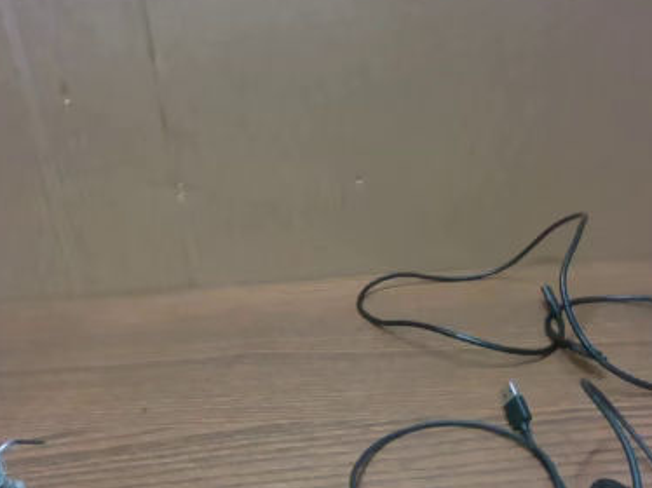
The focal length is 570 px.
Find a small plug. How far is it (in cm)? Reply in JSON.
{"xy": [516, 412], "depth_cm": 37.6}
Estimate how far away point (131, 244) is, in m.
0.636
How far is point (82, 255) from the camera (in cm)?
64.5
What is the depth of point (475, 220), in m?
0.600
